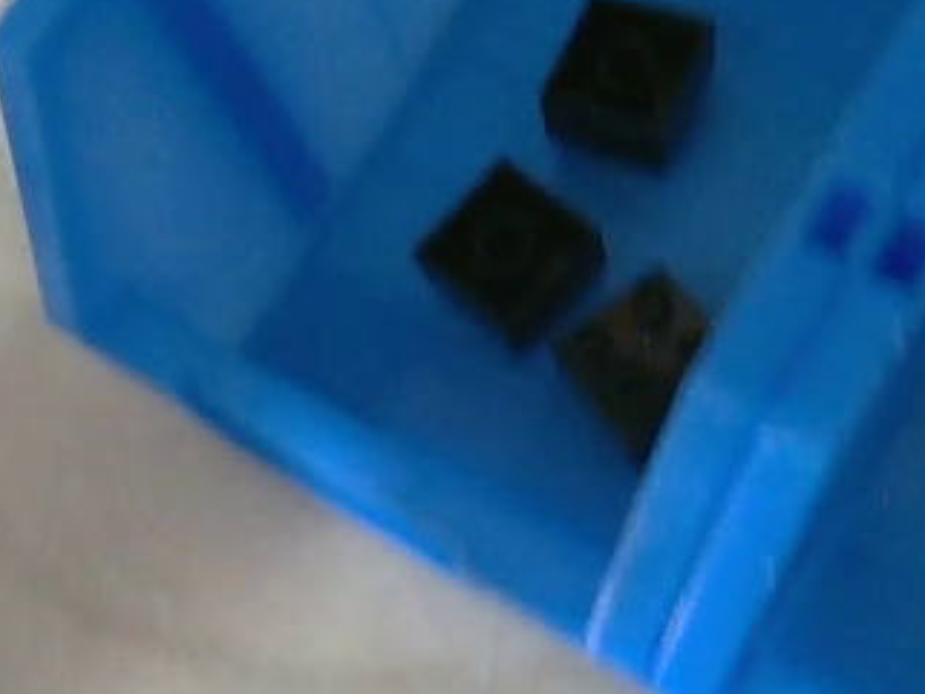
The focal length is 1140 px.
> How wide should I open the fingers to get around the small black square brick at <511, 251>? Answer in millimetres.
35
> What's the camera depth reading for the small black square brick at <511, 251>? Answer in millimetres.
264
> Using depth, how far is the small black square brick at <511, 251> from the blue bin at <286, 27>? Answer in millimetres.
72
